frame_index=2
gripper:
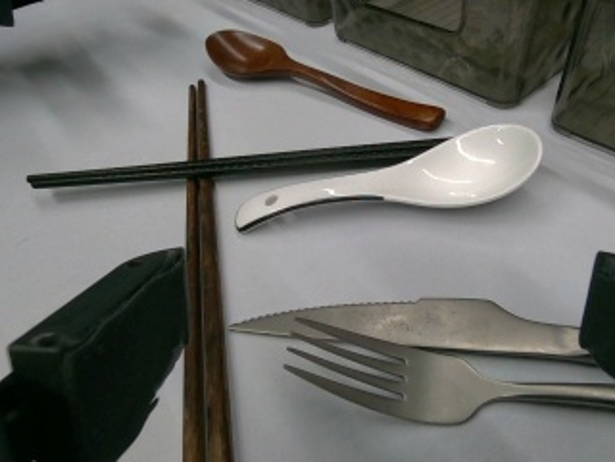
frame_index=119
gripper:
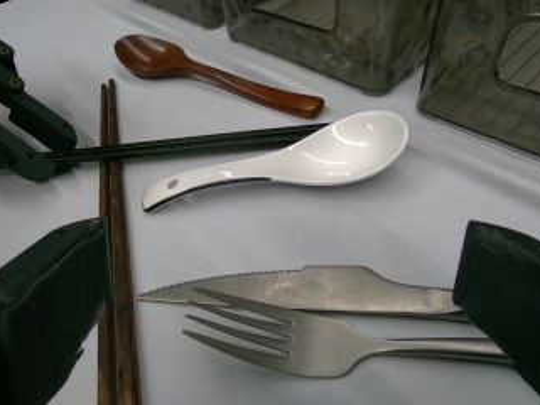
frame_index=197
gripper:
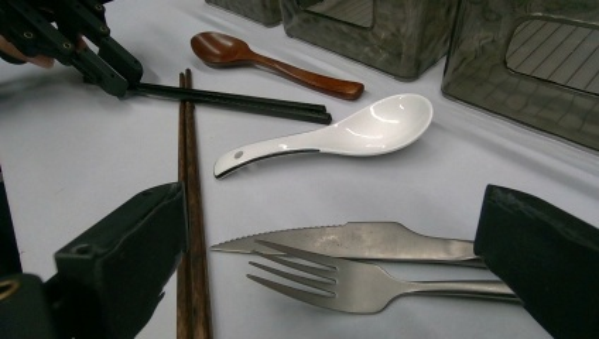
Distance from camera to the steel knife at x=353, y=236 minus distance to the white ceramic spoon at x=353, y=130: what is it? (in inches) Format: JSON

{"result_in": -1.5}

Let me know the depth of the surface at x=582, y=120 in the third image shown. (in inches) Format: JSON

{"result_in": 6.1}

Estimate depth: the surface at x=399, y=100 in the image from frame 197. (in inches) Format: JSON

{"result_in": 7.3}

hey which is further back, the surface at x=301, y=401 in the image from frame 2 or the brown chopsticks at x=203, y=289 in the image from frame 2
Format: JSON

{"result": "brown chopsticks at x=203, y=289 in the image from frame 2"}

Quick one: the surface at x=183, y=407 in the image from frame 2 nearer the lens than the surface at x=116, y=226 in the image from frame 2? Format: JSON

{"result": true}

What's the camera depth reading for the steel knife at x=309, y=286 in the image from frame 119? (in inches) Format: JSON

{"result_in": 5.9}

